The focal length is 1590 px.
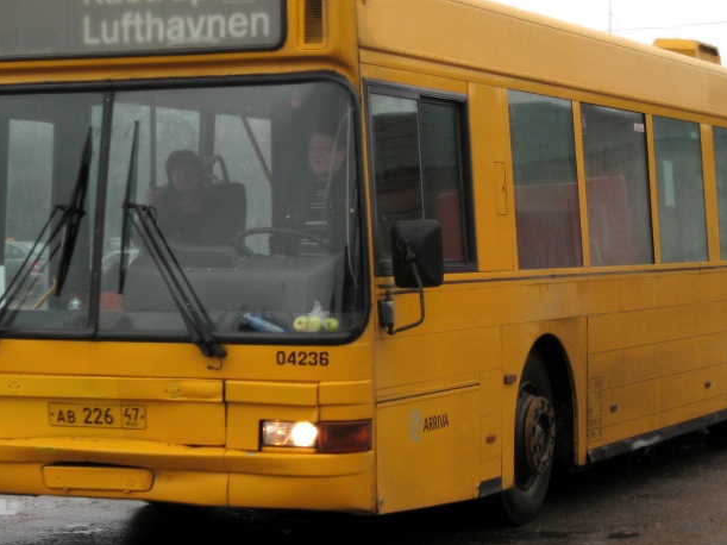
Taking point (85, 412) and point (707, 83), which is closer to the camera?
point (85, 412)

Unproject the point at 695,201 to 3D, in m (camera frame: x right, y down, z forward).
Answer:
(2.34, -0.50, 11.38)

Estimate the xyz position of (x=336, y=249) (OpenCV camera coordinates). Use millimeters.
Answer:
(-119, -101, 6955)

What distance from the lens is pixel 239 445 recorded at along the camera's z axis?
273 inches

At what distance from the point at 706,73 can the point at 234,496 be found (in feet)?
20.5

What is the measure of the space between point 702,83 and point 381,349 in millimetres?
5450

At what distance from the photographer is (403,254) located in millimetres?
7108

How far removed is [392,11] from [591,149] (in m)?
2.57

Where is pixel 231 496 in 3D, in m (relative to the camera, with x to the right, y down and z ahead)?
(-0.57, 0.97, 6.95)

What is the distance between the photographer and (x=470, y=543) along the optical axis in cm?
847

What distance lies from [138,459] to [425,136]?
6.92ft

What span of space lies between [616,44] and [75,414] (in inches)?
188

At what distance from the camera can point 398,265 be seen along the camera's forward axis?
7.12m

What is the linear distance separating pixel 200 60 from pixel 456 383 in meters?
2.05

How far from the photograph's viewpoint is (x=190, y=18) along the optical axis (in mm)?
7174

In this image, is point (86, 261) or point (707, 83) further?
point (707, 83)

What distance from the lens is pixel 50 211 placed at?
7.24m

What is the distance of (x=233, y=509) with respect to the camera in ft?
31.6

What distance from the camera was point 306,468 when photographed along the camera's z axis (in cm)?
687

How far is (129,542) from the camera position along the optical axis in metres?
8.40
